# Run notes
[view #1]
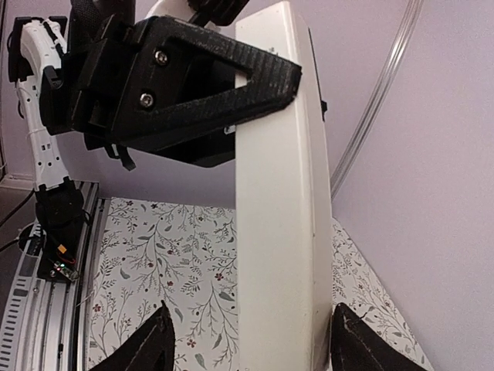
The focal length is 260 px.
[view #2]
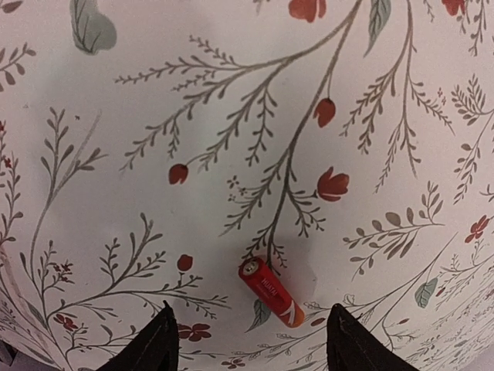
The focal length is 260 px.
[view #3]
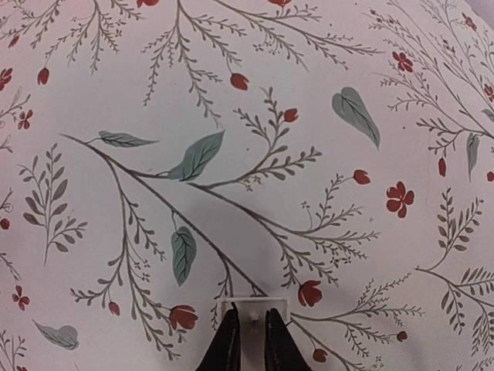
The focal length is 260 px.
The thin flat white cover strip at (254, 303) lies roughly 0.3 inches from the fingertips.
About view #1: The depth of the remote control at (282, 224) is 3.3 inches.
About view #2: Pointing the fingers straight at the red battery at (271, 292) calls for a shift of 0.3 inches right and 0.5 inches up.
